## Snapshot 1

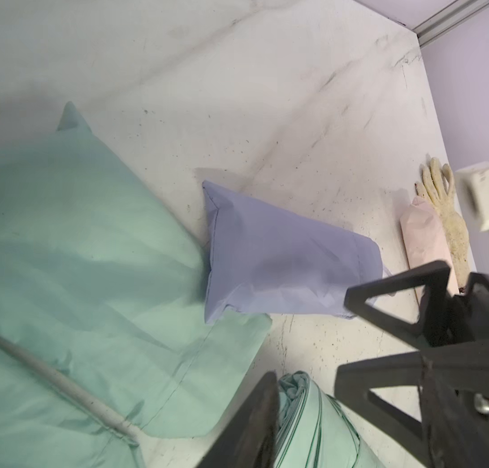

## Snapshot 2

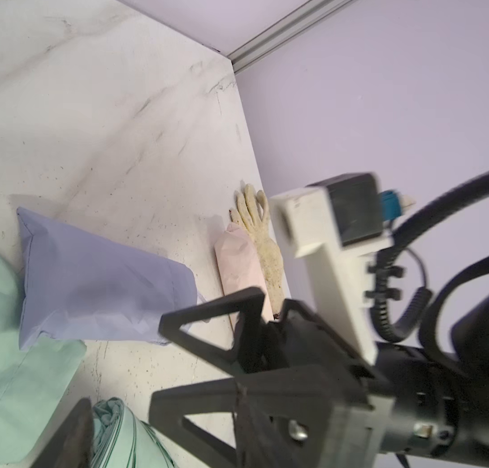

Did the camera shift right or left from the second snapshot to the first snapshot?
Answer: left
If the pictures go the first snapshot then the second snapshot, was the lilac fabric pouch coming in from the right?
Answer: yes
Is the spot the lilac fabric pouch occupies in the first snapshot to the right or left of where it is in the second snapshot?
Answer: right
